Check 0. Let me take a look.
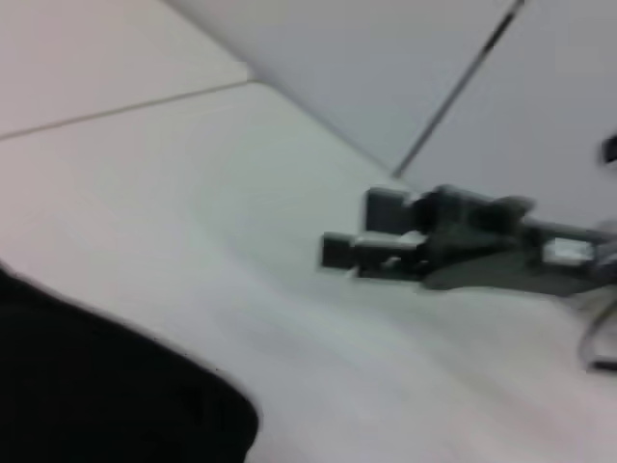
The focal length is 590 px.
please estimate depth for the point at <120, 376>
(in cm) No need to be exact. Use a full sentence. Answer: The depth at the point at <120, 376> is 31 centimeters.
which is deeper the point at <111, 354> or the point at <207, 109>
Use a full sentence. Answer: Depth comparison of the point at <111, 354> and the point at <207, 109>: the farther is the point at <207, 109>.
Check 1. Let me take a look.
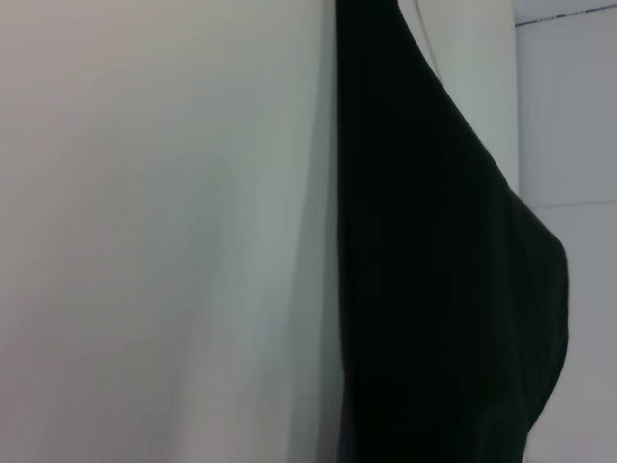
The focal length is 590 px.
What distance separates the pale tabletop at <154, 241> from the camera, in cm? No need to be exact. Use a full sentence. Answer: The distance from the camera to the pale tabletop at <154, 241> comes out to 13 centimeters.
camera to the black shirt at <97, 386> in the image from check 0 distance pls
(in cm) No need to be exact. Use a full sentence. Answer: The distance from the camera to the black shirt at <97, 386> in the image from check 0 is 30 centimeters.
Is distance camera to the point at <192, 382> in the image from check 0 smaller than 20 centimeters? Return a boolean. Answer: false
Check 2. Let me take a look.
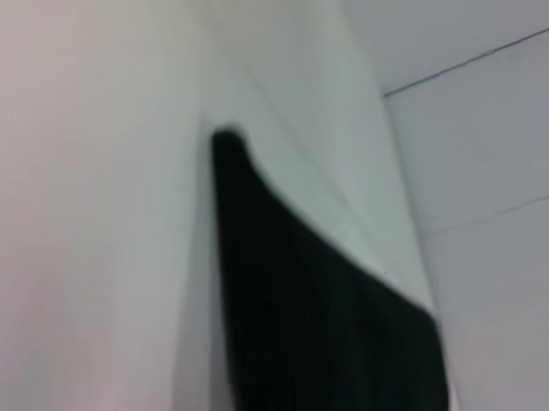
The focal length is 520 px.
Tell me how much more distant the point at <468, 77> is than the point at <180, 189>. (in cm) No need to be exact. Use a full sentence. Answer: Relative to the camera, the point at <468, 77> is deeper than the point at <180, 189> by 92 centimeters.
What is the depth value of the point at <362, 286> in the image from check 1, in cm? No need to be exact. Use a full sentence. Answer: The distance between the lens and the point at <362, 286> in the image from check 1 is 25 centimeters.
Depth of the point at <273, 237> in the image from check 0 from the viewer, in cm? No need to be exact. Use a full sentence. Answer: The point at <273, 237> in the image from check 0 sits 49 centimeters from the camera.
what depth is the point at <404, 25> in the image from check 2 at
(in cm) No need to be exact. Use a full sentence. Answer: Along the camera's viewing axis, the point at <404, 25> in the image from check 2 is 112 centimeters out.
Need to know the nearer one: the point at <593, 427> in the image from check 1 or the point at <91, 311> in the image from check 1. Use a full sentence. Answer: Of the point at <593, 427> in the image from check 1 and the point at <91, 311> in the image from check 1, the shallower in depth is the point at <91, 311> in the image from check 1.
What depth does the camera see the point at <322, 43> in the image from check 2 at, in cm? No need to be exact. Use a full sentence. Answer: The distance from the camera to the point at <322, 43> in the image from check 2 comes out to 76 centimeters.
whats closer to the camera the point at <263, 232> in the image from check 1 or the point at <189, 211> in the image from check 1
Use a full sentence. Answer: Measured from the camera, the closer of the point at <263, 232> in the image from check 1 and the point at <189, 211> in the image from check 1 is the point at <189, 211> in the image from check 1.
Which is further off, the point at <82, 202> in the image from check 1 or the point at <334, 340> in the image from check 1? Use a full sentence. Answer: Of the point at <82, 202> in the image from check 1 and the point at <334, 340> in the image from check 1, the one sitting further away is the point at <334, 340> in the image from check 1.
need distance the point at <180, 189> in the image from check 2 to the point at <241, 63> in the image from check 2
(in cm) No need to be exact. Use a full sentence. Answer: The direct distance between the point at <180, 189> in the image from check 2 and the point at <241, 63> in the image from check 2 works out to 19 centimeters.
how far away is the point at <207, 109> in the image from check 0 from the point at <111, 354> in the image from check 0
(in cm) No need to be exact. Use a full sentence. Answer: The distance from the point at <111, 354> in the image from check 0 to the point at <207, 109> in the image from check 0 is 34 centimeters.
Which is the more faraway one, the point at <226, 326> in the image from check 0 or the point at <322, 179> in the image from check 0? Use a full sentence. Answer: Of the point at <226, 326> in the image from check 0 and the point at <322, 179> in the image from check 0, the one with the larger depth is the point at <322, 179> in the image from check 0.
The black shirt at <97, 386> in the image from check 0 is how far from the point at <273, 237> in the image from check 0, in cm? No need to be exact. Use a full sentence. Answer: A straight line from the point at <273, 237> in the image from check 0 to the black shirt at <97, 386> in the image from check 0 would be 22 centimeters long.
